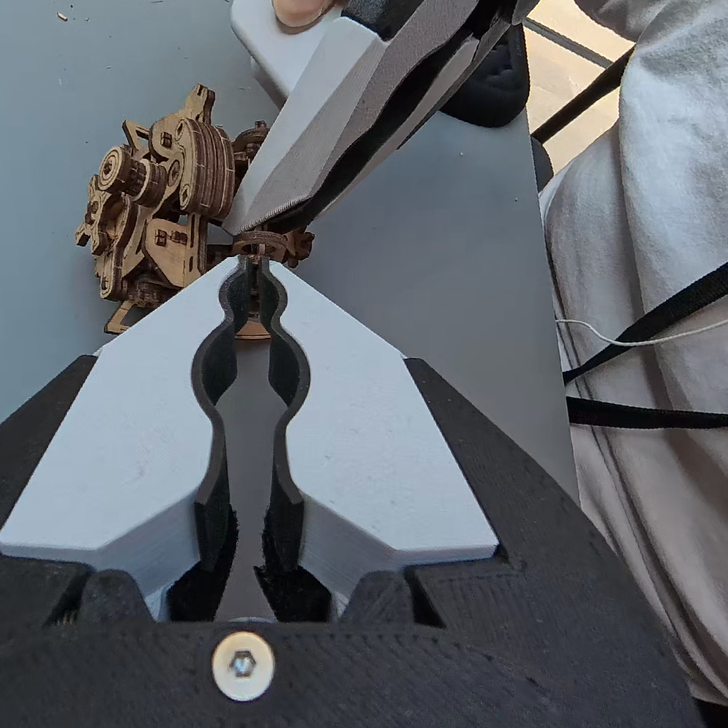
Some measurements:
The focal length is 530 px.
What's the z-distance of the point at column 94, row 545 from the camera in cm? 6.3 centimeters.
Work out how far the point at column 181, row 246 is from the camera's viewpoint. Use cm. 14.1 centimeters.
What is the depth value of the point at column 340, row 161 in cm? 15.8 centimeters.
